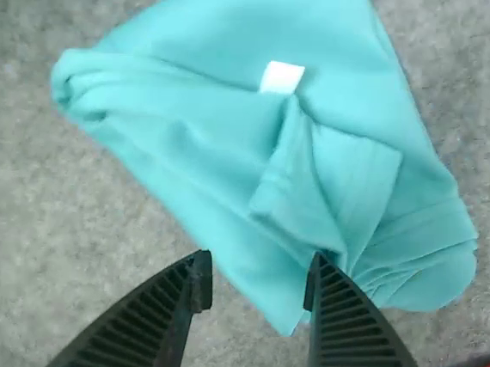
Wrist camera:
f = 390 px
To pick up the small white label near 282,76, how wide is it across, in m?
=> 0.015m
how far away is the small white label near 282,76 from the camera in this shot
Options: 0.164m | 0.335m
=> 0.164m
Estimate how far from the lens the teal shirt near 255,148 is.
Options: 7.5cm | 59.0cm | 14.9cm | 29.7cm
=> 14.9cm
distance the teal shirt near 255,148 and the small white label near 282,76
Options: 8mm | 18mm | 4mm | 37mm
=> 37mm
